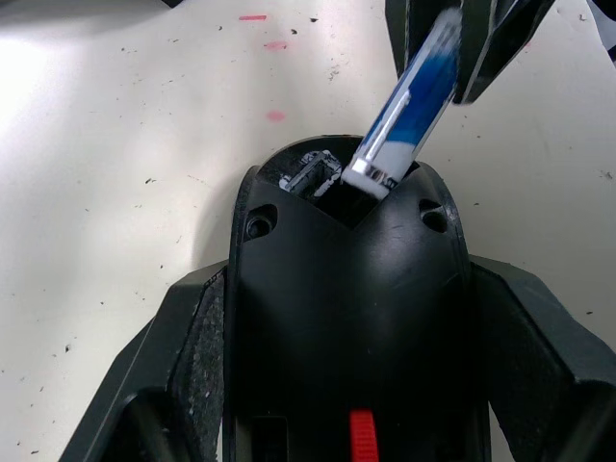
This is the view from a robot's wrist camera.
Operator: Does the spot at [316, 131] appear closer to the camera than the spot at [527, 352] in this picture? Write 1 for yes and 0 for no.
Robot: 0
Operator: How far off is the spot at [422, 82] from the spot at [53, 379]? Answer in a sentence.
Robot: The distance is about 4.8in.
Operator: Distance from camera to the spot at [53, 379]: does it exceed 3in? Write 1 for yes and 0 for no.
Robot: 1
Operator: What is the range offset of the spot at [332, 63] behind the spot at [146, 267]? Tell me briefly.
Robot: 1.5in more distance.
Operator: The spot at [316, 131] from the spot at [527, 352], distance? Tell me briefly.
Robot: Close to 4.0in.
